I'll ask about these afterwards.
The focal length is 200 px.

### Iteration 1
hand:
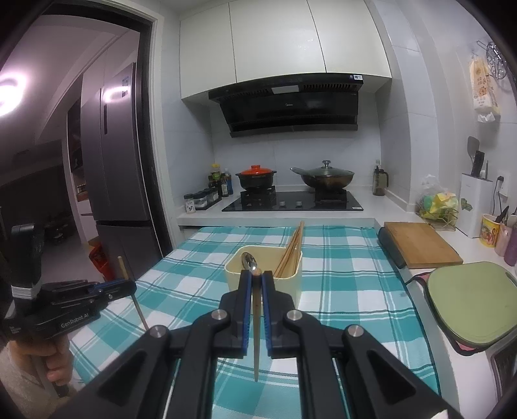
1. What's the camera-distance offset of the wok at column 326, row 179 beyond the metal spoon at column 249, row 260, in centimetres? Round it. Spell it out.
forty-five centimetres
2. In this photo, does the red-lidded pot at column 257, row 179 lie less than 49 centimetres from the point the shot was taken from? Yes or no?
no
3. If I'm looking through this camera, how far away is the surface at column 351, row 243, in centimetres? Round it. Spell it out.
seventy-one centimetres
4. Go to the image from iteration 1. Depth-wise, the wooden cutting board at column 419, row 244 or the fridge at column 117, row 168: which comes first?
the wooden cutting board

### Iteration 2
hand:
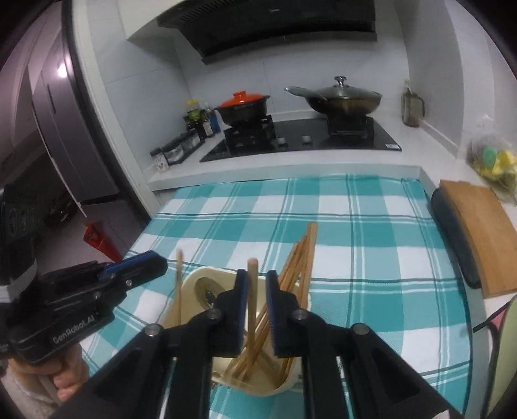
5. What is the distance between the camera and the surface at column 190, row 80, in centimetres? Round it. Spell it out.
ninety-one centimetres
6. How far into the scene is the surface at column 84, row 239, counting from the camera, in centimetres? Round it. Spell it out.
one hundred twenty-seven centimetres

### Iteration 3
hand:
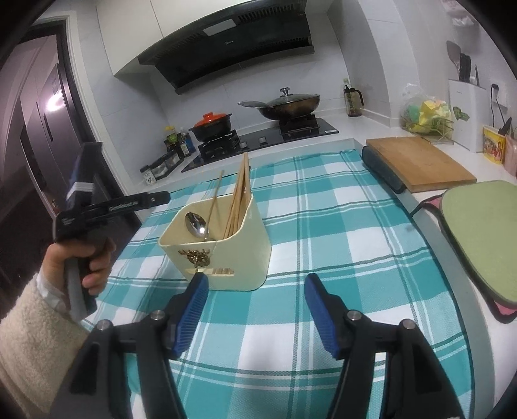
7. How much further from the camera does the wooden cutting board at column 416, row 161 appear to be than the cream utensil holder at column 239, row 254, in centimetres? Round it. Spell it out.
six centimetres
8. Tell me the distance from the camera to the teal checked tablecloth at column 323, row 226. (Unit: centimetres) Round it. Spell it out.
forty centimetres
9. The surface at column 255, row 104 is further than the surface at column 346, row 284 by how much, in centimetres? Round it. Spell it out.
thirty-nine centimetres
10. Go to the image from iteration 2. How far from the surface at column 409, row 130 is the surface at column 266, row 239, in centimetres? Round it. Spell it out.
eighty-two centimetres
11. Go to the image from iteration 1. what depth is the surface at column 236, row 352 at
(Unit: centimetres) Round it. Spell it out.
six centimetres
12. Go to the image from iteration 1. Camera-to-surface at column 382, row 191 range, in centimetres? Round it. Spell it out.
one hundred eleven centimetres
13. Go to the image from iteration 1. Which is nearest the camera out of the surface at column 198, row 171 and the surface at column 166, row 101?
the surface at column 166, row 101
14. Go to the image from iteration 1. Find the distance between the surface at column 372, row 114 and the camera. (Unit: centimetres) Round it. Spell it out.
one hundred six centimetres
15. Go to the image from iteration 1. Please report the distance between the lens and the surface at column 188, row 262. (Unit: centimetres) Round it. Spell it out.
seventy centimetres
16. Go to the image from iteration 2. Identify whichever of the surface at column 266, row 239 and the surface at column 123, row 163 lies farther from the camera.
the surface at column 123, row 163
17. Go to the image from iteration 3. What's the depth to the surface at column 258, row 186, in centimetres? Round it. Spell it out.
sixty-three centimetres
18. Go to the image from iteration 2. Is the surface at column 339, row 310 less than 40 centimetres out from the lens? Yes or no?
yes
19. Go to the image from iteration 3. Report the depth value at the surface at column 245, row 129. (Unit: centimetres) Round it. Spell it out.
one hundred nineteen centimetres
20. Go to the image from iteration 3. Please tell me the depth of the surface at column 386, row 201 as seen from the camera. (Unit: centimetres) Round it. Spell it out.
thirty-nine centimetres
